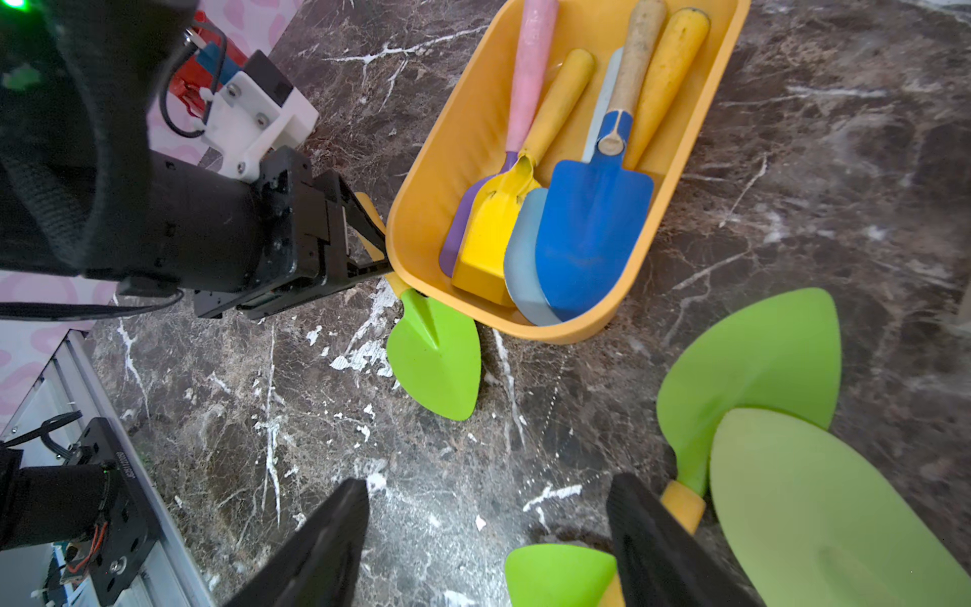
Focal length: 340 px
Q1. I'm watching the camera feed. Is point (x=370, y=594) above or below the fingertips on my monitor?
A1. Point (x=370, y=594) appears below the fingertips in the photo.

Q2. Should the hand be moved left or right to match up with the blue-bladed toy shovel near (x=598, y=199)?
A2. For the blue-bladed toy shovel near (x=598, y=199), it's right.

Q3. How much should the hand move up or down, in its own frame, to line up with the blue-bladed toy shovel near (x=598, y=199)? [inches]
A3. The gripper's vertical error to the blue-bladed toy shovel near (x=598, y=199), expressed in its own frame, is 1.9 in up.

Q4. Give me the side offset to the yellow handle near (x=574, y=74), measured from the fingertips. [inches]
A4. It comes to 2.8 in to the right.

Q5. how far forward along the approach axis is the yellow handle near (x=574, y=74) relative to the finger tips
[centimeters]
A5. Around 24.8 cm to go.

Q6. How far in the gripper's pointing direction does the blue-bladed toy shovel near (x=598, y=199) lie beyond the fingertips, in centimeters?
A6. The blue-bladed toy shovel near (x=598, y=199) is 15.2 cm ahead.

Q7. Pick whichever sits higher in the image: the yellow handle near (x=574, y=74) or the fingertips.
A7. In the image, the yellow handle near (x=574, y=74) appears higher than the fingertips.

